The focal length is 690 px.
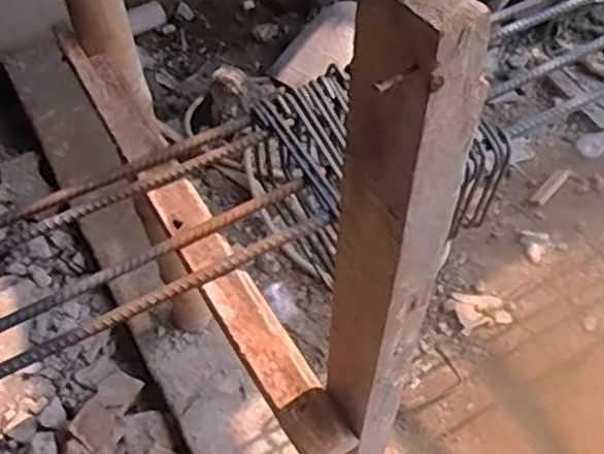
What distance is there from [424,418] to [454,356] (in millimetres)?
168

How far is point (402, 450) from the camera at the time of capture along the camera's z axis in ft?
4.830

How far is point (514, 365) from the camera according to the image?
1.575 metres

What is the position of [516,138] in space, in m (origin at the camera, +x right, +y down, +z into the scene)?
(0.626, -0.257, 2.024)

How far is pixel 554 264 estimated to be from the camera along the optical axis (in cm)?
174.6

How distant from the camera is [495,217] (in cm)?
183.1

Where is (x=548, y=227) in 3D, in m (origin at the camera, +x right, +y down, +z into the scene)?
(0.645, 0.001, 1.818)

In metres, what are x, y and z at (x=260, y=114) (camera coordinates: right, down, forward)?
(-0.050, -0.135, 0.832)

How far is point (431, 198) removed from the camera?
37.5 centimetres

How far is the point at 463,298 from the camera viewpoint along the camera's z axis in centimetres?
168.6

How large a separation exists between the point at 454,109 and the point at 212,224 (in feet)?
1.458

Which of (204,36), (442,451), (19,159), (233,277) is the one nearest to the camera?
(233,277)

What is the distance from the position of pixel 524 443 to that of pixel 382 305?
3.808 ft

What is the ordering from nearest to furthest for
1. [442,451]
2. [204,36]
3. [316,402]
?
[316,402] < [442,451] < [204,36]

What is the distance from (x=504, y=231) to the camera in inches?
71.33

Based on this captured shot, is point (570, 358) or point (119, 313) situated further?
point (570, 358)

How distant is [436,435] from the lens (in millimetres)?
1486

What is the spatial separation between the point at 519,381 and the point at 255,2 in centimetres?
183.7

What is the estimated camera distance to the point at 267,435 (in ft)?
4.806

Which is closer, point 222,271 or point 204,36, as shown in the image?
point 222,271

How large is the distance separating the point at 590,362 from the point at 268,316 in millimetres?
1143

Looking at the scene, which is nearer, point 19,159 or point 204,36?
point 19,159

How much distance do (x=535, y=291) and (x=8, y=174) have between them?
1.435 m
